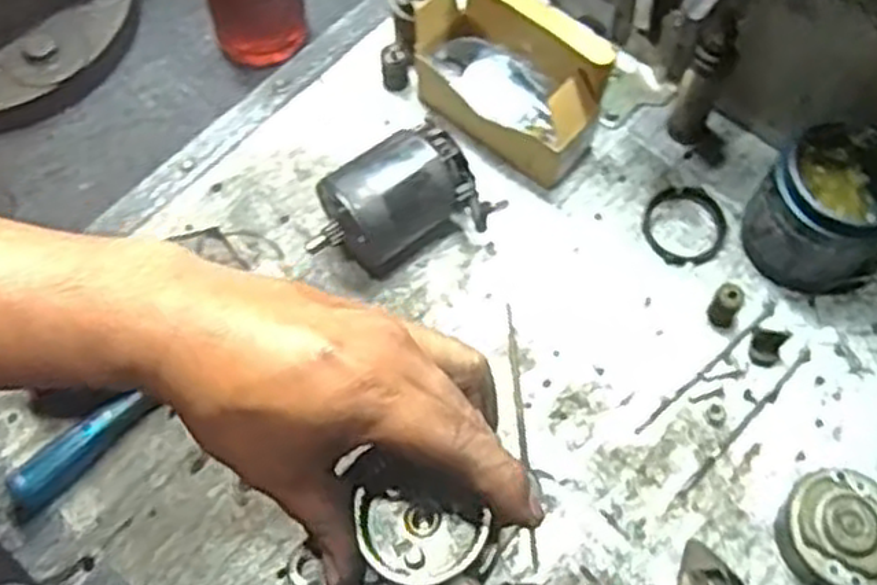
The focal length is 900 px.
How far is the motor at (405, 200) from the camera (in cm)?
65.3
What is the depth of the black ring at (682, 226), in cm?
70.2
